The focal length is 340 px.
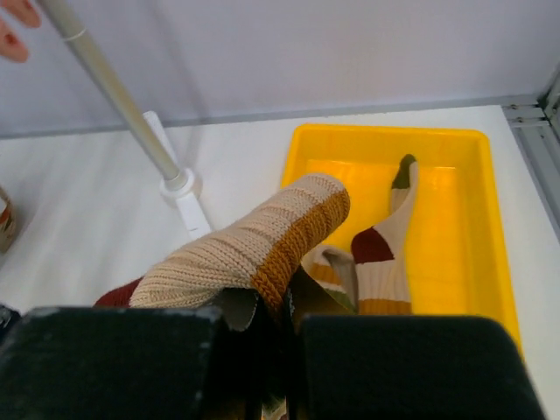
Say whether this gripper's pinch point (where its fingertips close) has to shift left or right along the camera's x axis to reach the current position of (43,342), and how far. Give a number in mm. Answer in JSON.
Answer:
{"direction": "left", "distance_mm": 20}

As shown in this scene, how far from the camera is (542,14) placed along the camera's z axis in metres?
0.450

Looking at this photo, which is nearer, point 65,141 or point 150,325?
point 150,325

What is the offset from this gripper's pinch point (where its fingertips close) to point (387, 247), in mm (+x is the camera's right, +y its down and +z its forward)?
(120, 24, 231)

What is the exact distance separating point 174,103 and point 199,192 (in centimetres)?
19.9

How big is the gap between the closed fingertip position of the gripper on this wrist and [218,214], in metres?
0.351

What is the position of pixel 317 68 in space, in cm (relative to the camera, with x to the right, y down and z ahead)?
(5.6, -22.0, 53.2)

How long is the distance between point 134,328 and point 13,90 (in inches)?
29.73

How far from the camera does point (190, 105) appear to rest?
0.603m

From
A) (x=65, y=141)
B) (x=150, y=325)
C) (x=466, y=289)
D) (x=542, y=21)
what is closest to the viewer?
(x=150, y=325)

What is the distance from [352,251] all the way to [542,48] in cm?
41.8

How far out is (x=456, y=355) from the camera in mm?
31

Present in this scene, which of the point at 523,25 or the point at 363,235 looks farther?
the point at 523,25

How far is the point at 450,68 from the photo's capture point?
52.0cm

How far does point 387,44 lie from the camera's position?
0.494 meters

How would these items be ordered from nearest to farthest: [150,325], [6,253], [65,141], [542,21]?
[150,325]
[542,21]
[6,253]
[65,141]

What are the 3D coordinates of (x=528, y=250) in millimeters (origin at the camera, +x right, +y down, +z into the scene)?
(290, 48, 397)

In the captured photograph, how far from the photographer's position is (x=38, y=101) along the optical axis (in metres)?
0.610

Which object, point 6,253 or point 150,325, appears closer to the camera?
point 150,325

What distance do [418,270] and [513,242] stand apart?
0.120 meters

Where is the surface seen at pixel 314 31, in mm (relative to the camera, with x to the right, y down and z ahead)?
(47, -253, 484)

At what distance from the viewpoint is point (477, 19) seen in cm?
45.9

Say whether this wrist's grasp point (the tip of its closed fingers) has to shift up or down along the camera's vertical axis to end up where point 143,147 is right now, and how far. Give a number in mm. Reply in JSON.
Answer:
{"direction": "up", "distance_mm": 96}

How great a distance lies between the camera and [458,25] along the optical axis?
0.467 meters

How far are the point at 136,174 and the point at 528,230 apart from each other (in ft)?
1.837

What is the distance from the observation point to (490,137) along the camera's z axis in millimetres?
496
